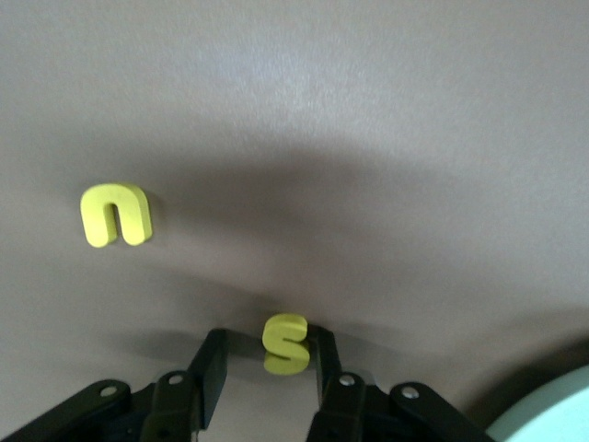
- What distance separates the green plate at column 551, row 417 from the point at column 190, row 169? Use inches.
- 6.7 in
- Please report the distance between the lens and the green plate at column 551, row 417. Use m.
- 0.138 m
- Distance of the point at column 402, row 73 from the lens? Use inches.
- 5.2 in
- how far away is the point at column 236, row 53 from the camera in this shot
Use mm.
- 129 mm
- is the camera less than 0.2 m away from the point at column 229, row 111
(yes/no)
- yes
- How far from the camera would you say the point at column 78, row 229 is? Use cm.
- 14.3 cm
